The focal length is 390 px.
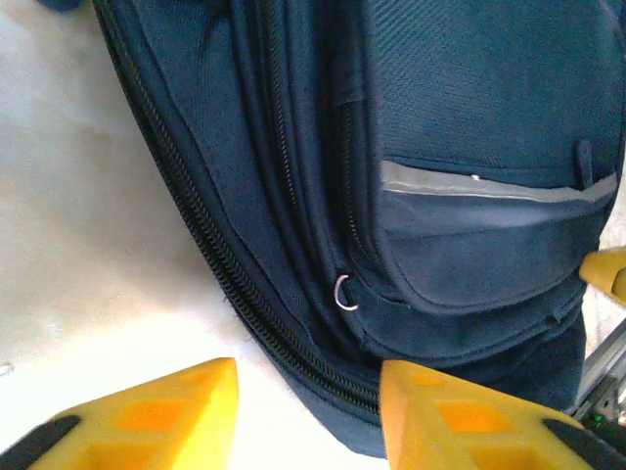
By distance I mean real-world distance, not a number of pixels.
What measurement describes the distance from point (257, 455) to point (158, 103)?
141 mm

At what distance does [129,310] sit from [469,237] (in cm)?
13.2

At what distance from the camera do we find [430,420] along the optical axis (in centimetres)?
6.4

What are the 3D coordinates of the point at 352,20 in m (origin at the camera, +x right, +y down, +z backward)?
(0.013, -0.063, -0.111)

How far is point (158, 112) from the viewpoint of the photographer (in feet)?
0.347

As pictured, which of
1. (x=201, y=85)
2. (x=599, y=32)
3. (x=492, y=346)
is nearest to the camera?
(x=201, y=85)

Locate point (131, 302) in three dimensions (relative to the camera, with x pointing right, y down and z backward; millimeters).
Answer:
(-59, 21, -129)

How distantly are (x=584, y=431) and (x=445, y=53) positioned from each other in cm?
12.8

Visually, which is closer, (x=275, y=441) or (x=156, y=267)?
(x=156, y=267)

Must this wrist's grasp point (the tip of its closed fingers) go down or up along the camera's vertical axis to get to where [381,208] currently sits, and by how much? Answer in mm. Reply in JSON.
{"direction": "up", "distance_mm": 44}

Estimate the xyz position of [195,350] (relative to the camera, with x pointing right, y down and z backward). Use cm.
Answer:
(-4.1, 4.2, -14.3)

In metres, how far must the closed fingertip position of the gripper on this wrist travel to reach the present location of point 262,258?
0.042

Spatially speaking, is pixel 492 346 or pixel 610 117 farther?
pixel 610 117

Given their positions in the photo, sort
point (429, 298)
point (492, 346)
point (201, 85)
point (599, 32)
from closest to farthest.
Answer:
1. point (201, 85)
2. point (429, 298)
3. point (492, 346)
4. point (599, 32)

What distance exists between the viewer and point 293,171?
11.9 cm

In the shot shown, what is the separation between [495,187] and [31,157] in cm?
16.9

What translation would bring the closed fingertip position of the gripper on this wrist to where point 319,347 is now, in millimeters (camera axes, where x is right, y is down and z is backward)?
(4, 3, -38)

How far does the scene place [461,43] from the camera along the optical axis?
0.484 feet

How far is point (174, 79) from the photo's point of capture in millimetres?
106

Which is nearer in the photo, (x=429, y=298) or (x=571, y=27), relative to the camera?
(x=429, y=298)

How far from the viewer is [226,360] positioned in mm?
87

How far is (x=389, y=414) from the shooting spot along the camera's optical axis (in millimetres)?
85

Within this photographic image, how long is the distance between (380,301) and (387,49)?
85 mm

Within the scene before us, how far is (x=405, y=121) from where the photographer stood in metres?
0.131

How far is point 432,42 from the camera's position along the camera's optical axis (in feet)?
0.447

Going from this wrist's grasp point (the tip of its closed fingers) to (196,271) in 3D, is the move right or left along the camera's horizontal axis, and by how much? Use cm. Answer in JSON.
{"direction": "left", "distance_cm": 4.2}
